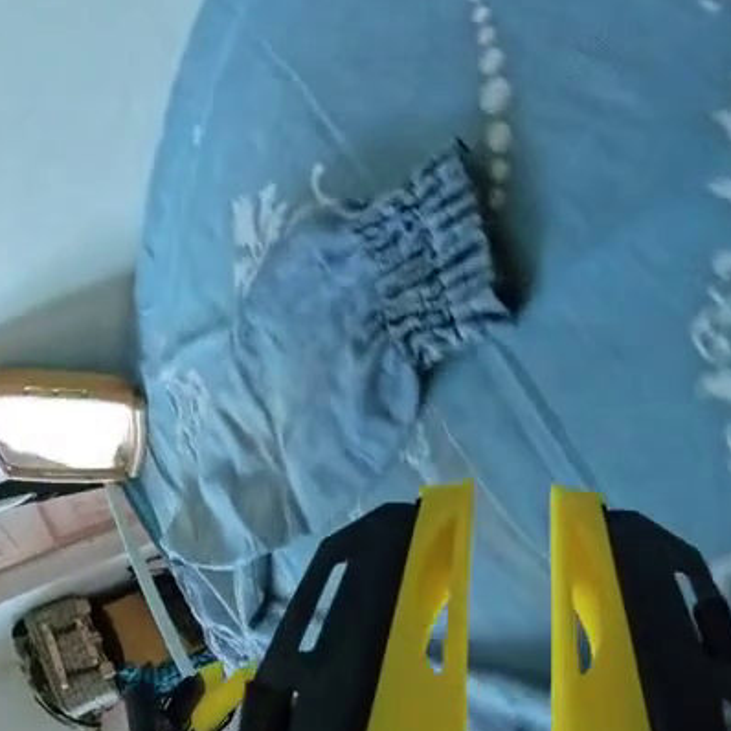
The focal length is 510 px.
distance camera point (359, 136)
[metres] about 0.33 metres
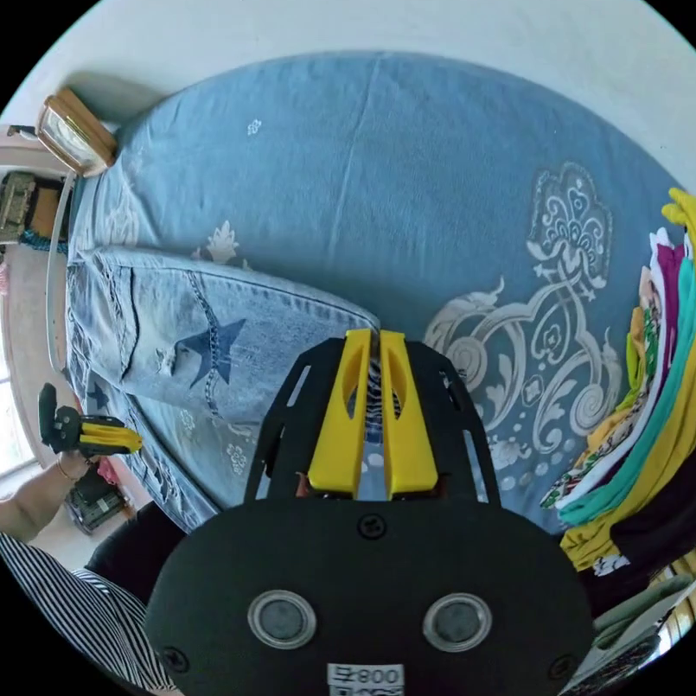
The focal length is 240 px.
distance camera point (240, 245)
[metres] about 0.24 metres
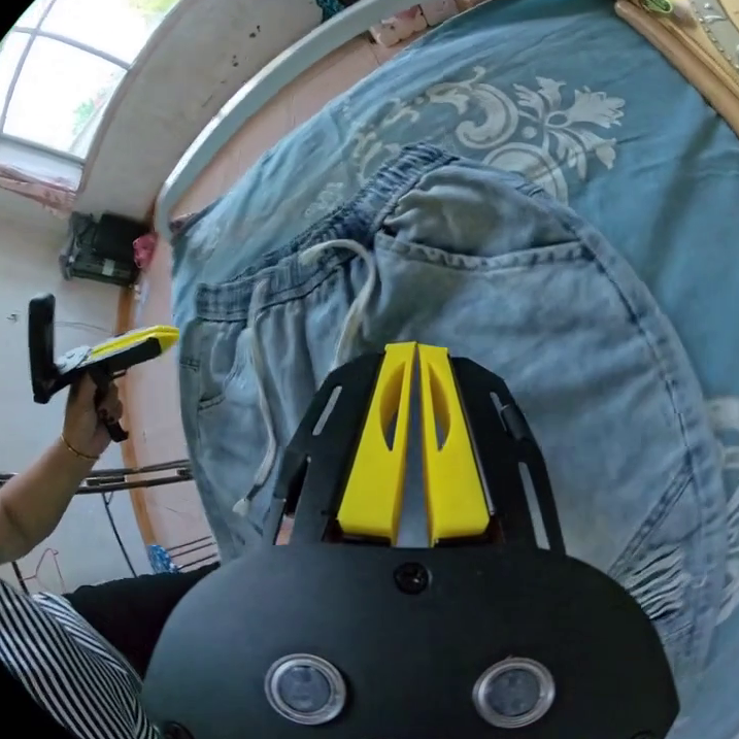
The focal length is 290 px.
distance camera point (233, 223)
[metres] about 0.35 metres
